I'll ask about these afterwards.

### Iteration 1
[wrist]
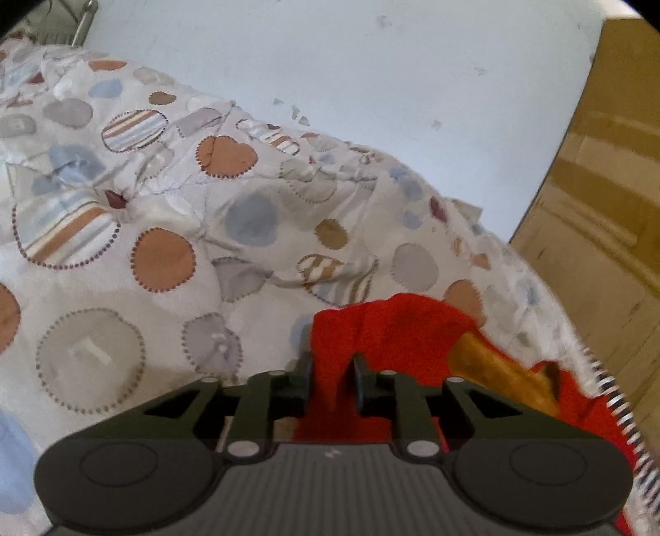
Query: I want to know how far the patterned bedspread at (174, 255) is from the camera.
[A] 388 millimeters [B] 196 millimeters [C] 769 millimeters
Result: B
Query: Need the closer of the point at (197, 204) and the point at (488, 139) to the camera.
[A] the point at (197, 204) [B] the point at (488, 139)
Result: A

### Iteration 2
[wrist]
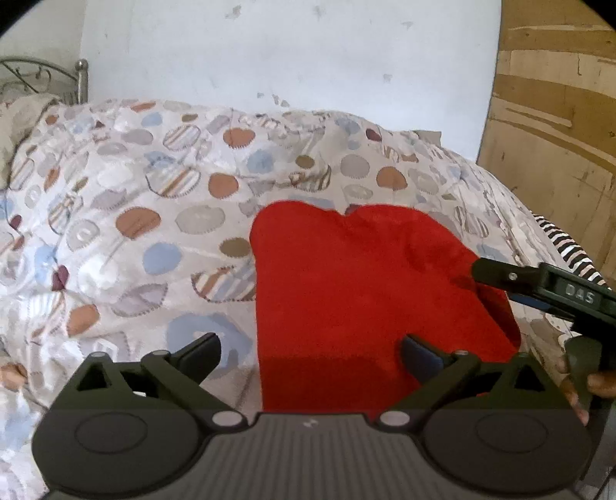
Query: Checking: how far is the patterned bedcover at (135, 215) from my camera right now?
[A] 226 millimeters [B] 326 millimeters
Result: B
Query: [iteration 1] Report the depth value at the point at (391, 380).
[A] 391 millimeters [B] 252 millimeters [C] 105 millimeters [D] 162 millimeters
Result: C
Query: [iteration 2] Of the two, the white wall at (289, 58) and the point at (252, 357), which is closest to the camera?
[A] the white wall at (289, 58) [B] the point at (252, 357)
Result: B
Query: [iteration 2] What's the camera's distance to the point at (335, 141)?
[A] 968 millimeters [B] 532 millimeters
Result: B
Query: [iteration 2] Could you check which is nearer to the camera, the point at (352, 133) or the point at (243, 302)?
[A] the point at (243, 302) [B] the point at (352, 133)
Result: A
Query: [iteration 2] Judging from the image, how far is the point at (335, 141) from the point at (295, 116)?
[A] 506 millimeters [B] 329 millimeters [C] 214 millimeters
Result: C
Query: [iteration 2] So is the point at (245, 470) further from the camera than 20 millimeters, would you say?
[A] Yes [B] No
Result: A
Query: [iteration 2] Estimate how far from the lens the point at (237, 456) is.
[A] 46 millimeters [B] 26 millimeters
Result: A
